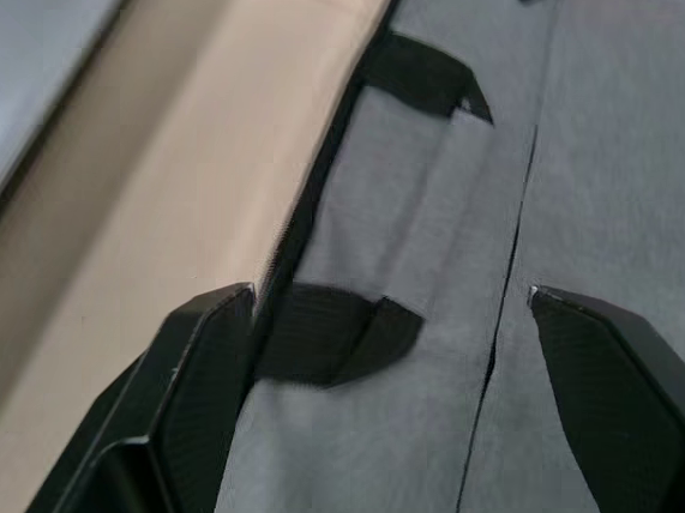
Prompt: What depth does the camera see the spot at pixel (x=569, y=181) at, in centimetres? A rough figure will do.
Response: It's about 21cm away.

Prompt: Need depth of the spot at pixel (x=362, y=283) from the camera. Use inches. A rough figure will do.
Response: It's roughly 7in from the lens.

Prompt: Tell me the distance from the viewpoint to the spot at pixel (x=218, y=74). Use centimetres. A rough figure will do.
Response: It's roughly 24cm from the lens.

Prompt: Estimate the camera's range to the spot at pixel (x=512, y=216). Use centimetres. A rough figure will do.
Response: About 20cm.

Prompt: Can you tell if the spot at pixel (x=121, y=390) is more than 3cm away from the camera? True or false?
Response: true

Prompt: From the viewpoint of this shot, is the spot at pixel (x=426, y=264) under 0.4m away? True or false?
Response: true

